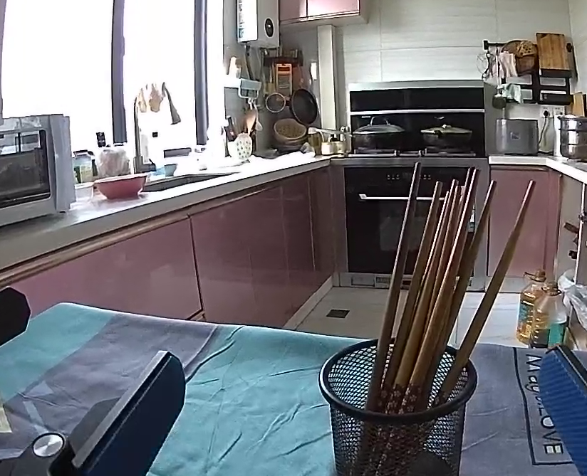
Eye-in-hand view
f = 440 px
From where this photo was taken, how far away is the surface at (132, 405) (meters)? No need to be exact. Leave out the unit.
0.1
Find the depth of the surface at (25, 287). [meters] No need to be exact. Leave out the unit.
0.7
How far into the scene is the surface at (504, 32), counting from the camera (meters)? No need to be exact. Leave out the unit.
2.5
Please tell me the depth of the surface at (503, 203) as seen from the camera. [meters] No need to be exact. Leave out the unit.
2.2
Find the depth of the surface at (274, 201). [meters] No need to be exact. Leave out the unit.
1.9
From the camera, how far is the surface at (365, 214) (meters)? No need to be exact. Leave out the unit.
2.5
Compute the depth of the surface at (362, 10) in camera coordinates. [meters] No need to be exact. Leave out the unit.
2.6
